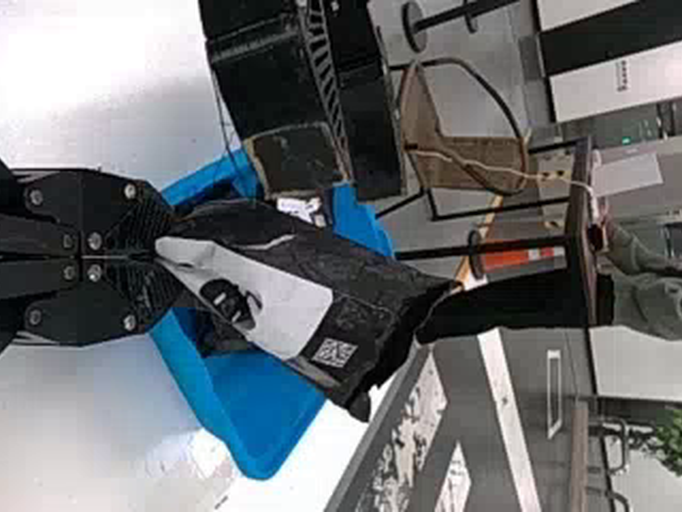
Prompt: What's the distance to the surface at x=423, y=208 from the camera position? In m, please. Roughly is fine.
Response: I'd estimate 2.77 m.

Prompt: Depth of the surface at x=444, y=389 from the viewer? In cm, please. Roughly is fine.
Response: That's 287 cm.

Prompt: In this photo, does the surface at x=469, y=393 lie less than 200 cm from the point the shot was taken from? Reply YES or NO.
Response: NO

